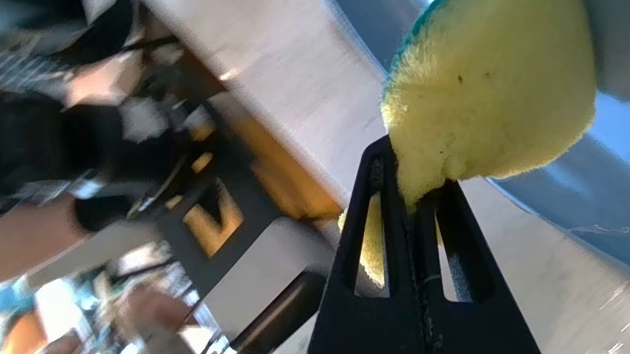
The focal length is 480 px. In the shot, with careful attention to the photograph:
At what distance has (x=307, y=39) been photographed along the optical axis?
1.088 ft

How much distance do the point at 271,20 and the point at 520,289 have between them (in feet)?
0.818

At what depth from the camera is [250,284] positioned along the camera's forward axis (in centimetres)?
44.5

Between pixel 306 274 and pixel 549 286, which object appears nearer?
pixel 549 286

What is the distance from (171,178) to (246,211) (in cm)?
8.4

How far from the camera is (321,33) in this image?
320 mm

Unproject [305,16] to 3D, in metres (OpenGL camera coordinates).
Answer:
(-0.006, 0.109, -0.328)

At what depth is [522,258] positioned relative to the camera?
0.250 metres

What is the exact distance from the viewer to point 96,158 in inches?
16.34

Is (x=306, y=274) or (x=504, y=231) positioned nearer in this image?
(x=504, y=231)

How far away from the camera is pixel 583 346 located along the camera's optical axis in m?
0.237

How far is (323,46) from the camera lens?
0.322 meters

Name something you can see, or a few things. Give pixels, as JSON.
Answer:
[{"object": "yellow sponge", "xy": [489, 69]}]

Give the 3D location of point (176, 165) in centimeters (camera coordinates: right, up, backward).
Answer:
(-13.2, 1.2, -47.8)

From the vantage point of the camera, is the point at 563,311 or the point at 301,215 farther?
the point at 301,215

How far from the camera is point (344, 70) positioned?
313 millimetres

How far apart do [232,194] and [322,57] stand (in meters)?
0.191

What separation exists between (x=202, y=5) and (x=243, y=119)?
0.109 metres
